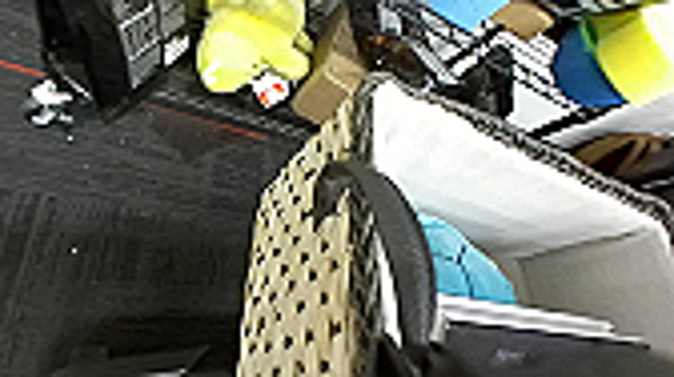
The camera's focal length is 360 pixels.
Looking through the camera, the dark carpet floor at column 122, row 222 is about 28.9 in away.
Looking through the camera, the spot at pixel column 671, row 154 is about 53.9 in away.
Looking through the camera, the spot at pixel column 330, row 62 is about 27.0 in away.
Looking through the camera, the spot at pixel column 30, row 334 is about 24.1 in away.
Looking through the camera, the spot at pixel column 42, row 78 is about 28.3 in away.
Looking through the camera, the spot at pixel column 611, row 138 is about 60.2 in away.
